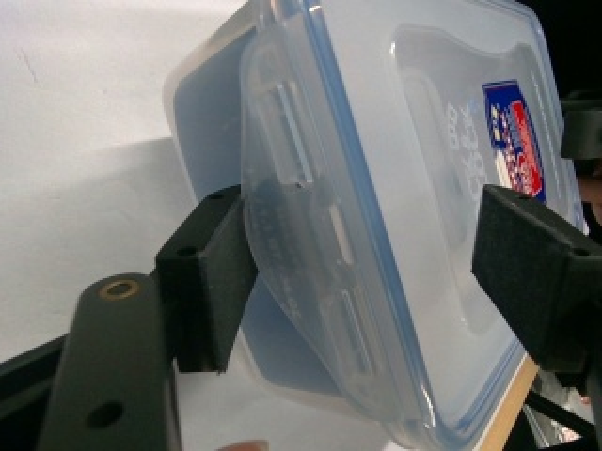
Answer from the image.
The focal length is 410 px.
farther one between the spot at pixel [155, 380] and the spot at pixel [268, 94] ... The spot at pixel [268, 94].
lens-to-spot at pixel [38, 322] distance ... 4.3 inches.
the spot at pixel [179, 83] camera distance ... 4.6 inches.
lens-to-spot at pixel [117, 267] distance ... 5.0 inches.
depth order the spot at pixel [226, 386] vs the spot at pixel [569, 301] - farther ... The spot at pixel [226, 386].
